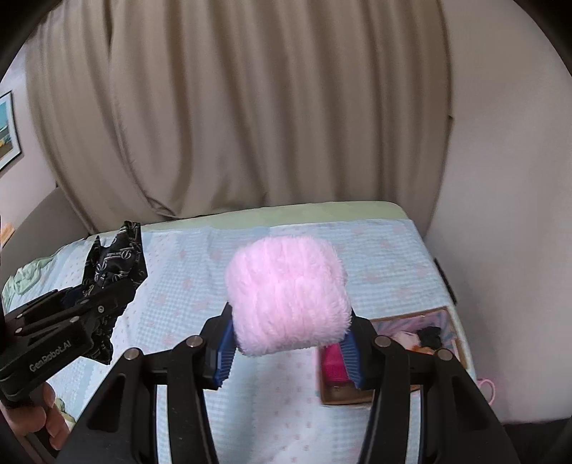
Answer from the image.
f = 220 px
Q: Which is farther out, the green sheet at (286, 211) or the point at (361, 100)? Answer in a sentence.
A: It's the green sheet at (286, 211).
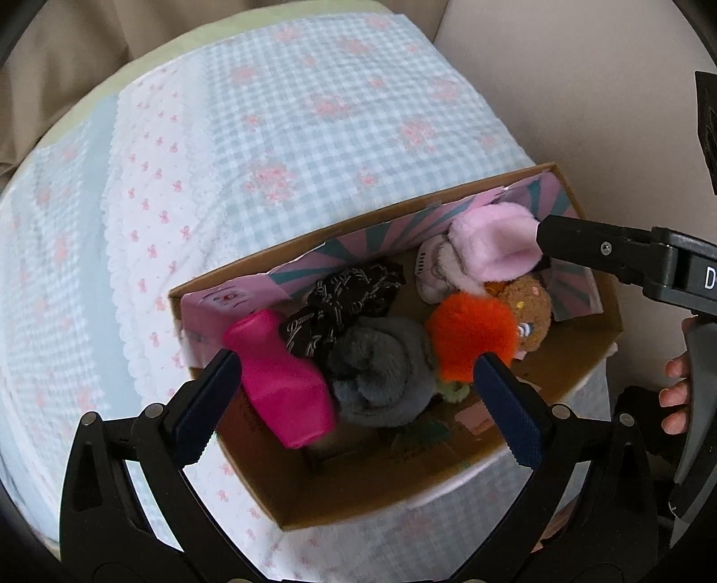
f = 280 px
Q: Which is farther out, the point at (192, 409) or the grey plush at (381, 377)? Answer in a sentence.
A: It's the grey plush at (381, 377).
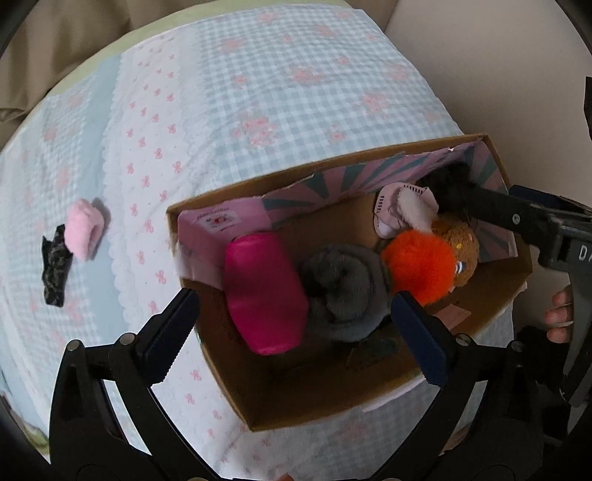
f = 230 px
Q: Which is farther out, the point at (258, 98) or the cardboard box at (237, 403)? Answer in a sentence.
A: It's the point at (258, 98).
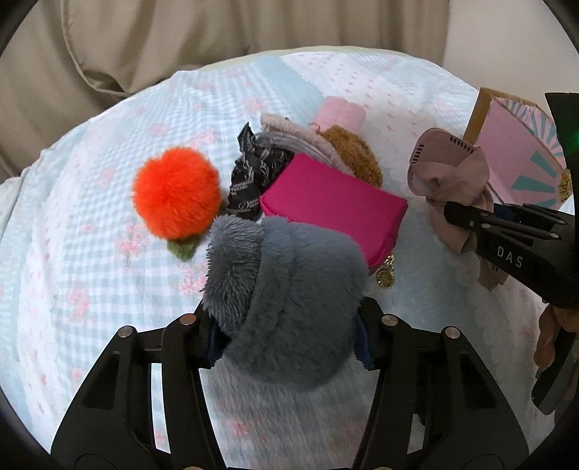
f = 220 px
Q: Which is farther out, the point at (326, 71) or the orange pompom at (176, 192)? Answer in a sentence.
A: It's the point at (326, 71).
